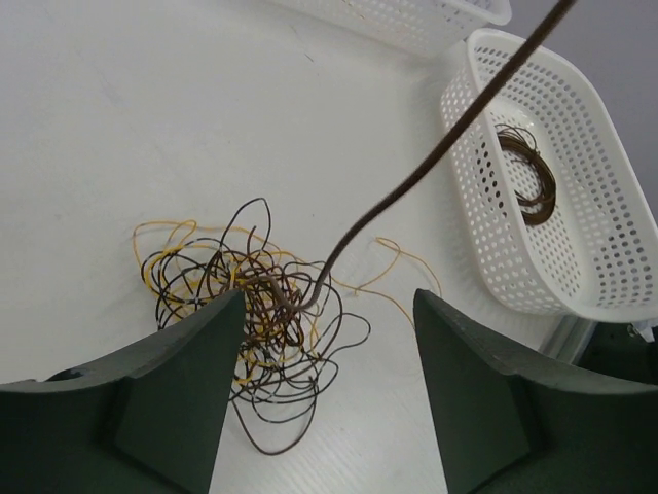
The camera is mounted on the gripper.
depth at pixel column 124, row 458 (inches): 2.7
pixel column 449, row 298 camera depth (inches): 16.2
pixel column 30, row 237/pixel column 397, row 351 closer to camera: pixel column 30, row 237
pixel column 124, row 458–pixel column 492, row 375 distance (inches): 2.6
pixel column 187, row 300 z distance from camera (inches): 12.1
